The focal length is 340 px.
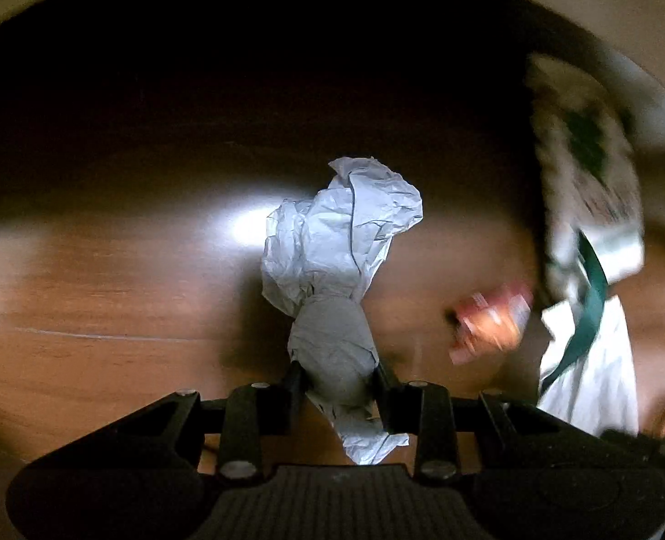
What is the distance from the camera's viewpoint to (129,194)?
21.8cm

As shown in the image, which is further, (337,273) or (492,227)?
(492,227)

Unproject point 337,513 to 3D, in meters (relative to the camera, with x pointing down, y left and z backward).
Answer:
(0.039, -0.001, -0.045)

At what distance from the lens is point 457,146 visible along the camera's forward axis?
0.779ft

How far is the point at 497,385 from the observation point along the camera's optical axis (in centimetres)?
25.1

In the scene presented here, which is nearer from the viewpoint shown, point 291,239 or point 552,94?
point 291,239

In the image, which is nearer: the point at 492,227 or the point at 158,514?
the point at 158,514

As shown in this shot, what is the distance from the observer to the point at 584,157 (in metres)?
0.218

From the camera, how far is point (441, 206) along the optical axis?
0.239m

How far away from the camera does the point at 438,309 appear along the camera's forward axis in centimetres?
24.3

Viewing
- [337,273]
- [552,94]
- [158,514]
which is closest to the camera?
[158,514]

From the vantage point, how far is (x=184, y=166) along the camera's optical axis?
0.221 m

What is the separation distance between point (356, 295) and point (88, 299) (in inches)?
8.29

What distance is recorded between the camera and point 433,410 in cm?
8.3

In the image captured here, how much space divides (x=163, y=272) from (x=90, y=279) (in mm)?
68

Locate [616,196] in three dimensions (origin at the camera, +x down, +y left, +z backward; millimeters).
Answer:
(-70, -252, -222)

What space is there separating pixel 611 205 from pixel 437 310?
0.635ft

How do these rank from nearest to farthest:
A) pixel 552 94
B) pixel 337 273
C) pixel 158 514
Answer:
pixel 158 514 < pixel 337 273 < pixel 552 94

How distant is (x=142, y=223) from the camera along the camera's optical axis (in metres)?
0.220

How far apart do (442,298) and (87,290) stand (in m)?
0.273

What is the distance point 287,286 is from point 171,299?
11.4 centimetres

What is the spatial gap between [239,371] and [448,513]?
0.209m

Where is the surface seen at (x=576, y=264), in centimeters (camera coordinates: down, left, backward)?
(-0.6, -19.1, -21.9)
